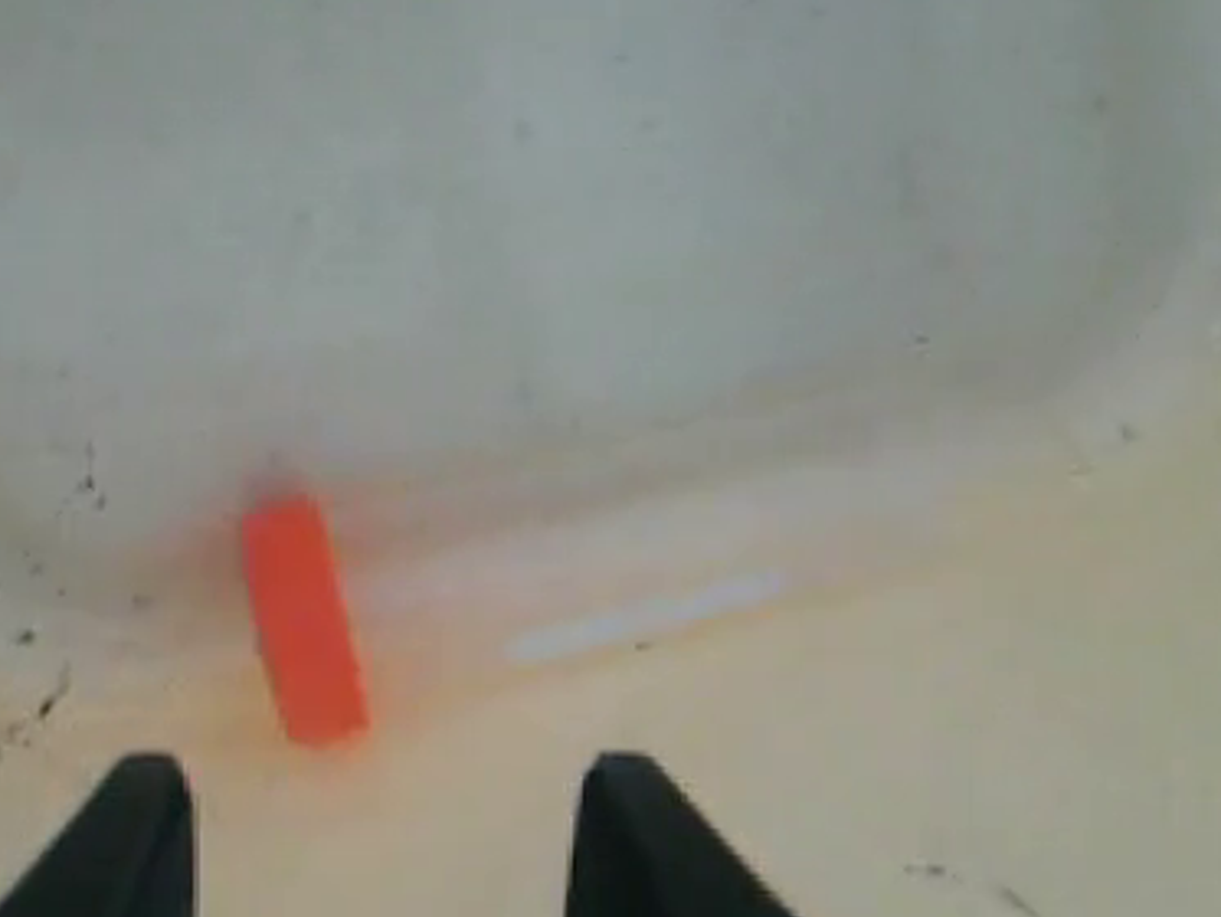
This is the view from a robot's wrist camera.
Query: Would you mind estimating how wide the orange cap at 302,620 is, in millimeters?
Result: 13 mm wide.
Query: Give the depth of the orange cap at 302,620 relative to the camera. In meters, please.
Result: Estimated at 0.241 m.
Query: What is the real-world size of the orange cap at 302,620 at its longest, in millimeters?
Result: I'd say 38 mm.
